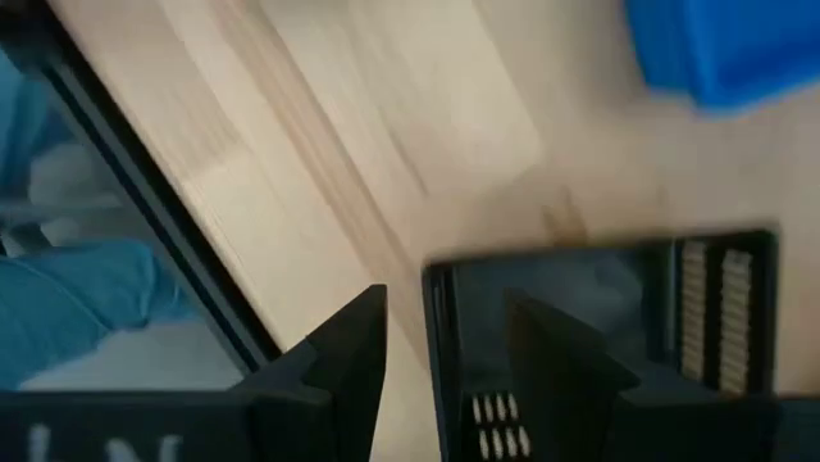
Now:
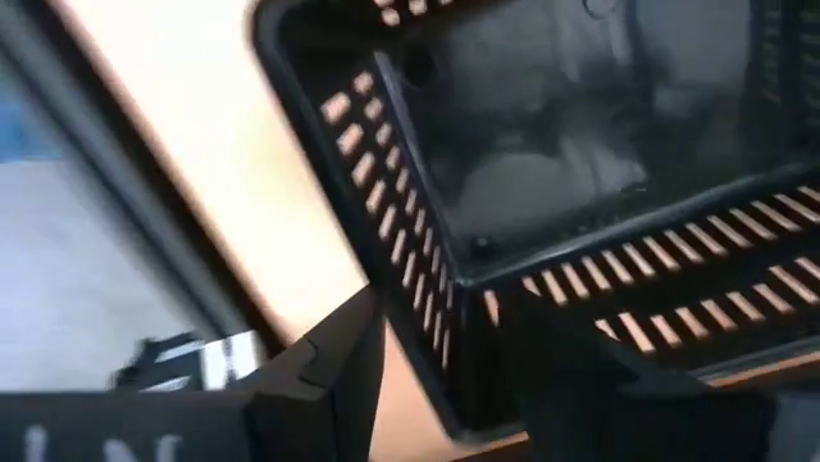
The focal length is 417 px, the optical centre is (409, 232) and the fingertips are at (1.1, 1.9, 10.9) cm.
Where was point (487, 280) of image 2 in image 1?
[476, 391]
